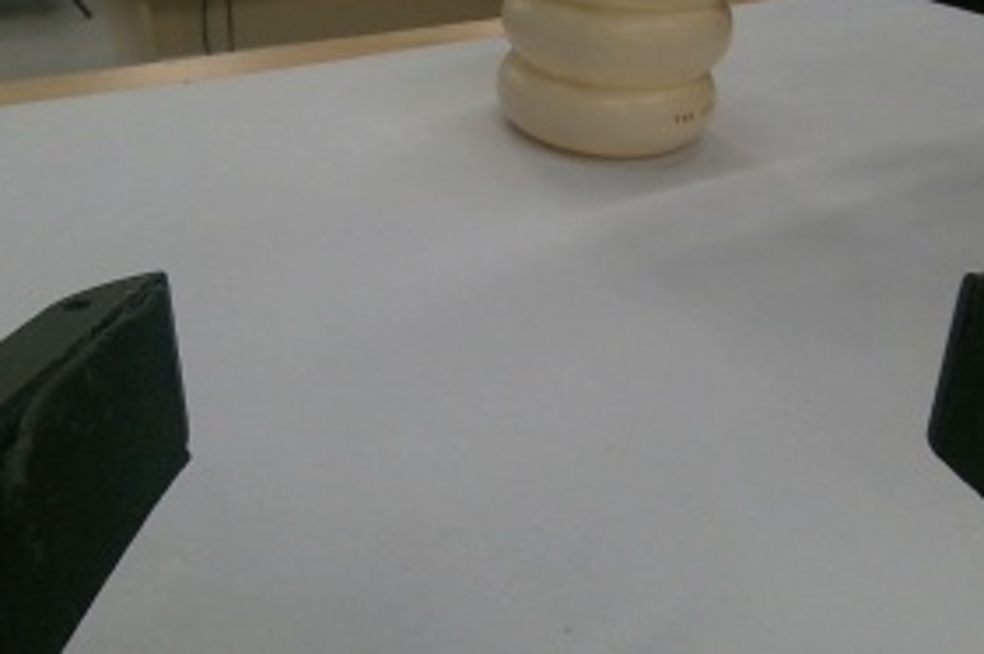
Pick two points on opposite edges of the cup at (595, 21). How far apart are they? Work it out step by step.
True size ≈ 9.7 cm
Endpoints: (502, 14), (728, 33)
Size in pixels = √((728 − 502)² + (33 − 14)²) = 227 px
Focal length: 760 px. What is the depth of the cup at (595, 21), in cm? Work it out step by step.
Distance = focal length × true size ÷ size in pixels = 760 × 9.7 ÷ 227 = 32.5 cm
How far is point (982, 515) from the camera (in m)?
0.184
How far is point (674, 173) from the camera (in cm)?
33.6
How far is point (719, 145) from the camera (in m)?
0.363
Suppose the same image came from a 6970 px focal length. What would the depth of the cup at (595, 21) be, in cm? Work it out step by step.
Distance = focal length × true size ÷ size in pixels = 6970 × 9.7 ÷ 227 = 297.8 cm
